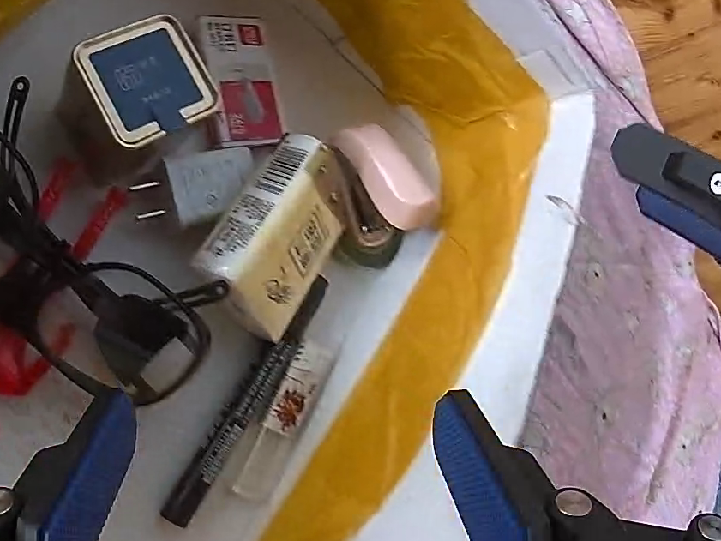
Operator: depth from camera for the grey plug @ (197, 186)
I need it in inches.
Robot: ~8.7 in
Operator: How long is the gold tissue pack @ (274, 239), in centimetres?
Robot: ~8.1 cm
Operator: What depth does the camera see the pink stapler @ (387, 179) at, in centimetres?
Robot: ~24.1 cm
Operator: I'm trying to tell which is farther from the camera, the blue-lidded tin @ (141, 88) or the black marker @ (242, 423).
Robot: The black marker
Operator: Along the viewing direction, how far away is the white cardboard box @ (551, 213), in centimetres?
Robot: ~20.0 cm
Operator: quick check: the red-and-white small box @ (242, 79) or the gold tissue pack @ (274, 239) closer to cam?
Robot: The gold tissue pack
